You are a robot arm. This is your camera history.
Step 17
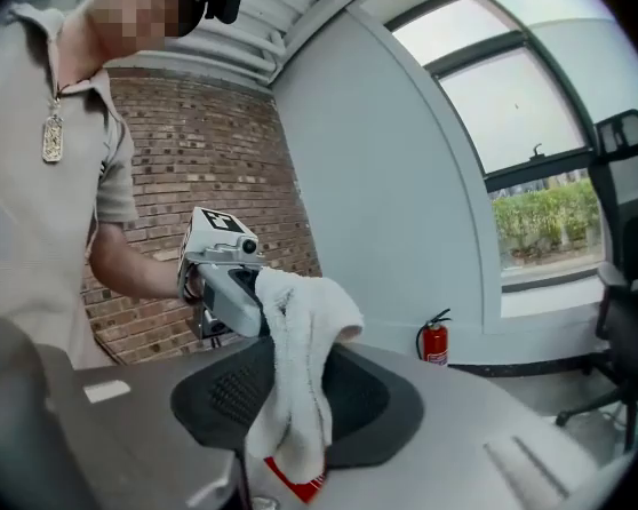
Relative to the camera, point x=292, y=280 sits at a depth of 10.4cm.
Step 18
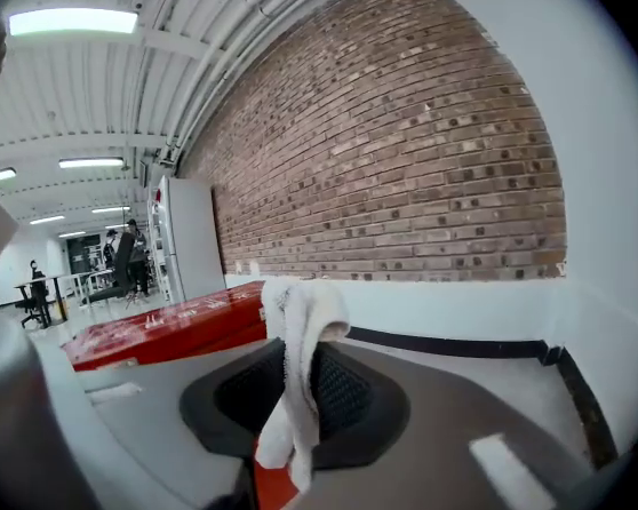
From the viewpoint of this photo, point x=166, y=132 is 191.7cm away.
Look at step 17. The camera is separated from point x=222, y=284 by 13.3cm.
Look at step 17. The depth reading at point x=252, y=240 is 20.7cm.
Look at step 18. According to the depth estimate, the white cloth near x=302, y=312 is 10.1cm from the camera.
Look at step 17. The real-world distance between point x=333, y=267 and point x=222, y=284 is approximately 121.4cm.
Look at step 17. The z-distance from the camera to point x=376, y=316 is 114.3cm.
